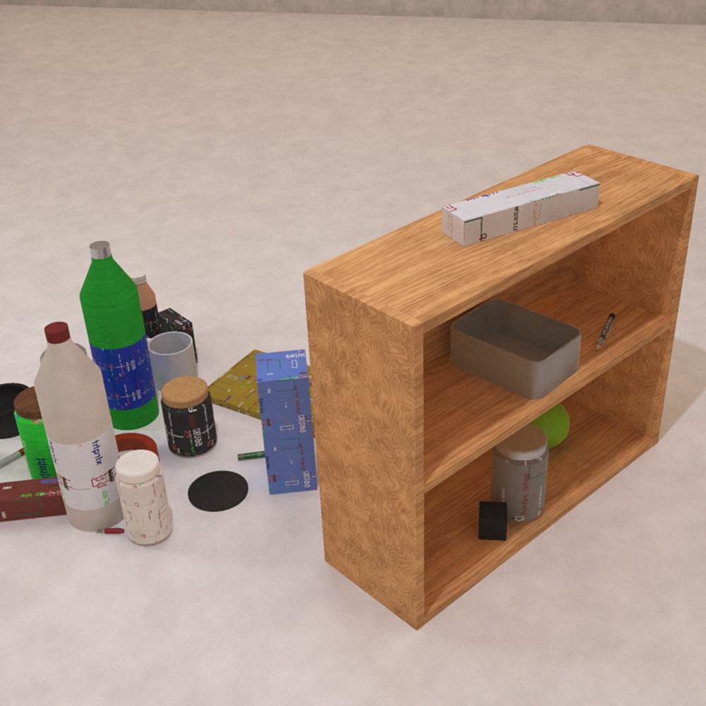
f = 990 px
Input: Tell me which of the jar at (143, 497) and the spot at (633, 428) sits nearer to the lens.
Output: The jar at (143, 497)
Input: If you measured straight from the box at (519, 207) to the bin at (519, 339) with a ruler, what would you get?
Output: 0.26 meters
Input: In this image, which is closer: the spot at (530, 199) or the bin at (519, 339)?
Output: The spot at (530, 199)
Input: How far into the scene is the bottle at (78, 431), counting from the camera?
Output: 1.31 meters
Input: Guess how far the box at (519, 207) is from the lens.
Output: 1.15 meters
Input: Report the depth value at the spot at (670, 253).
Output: 1.35 meters
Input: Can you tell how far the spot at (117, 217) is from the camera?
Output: 2.32 meters
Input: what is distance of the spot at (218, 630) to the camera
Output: 1.24 meters
